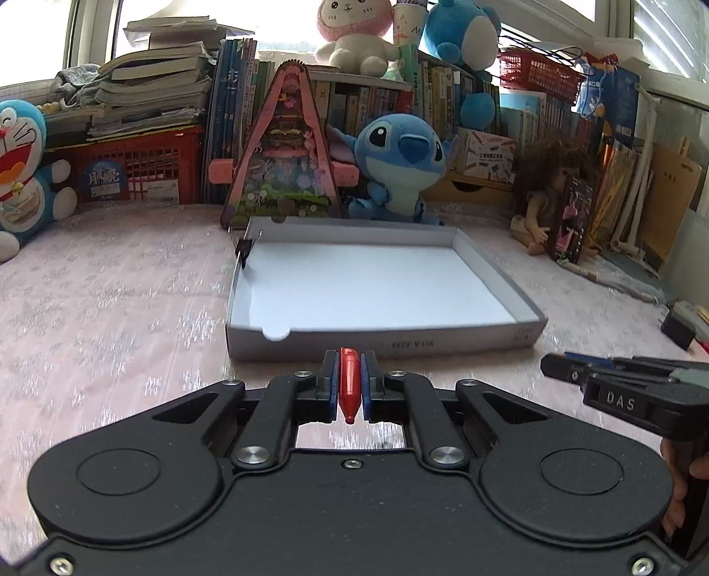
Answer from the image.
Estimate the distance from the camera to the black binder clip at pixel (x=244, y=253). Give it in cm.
approx. 33.1 cm
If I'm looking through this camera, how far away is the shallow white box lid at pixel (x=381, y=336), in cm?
approx. 25.4 cm
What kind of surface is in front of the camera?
It is a pale pinkish surface with a faint mottled pattern.
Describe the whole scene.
A shallow box with a white inside and grey sides sits on a pale pinkish surface, with a black gripper in the foreground. Behind it are plush toys, a doll, a triangular toy house, and many books in stacks and rows. A hand holds another black device at the right edge, and bright windows are at the back.
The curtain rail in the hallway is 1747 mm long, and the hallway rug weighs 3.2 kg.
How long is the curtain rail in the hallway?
1747 mm
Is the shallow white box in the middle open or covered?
Open
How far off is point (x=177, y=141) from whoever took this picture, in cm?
approx. 44.6 cm
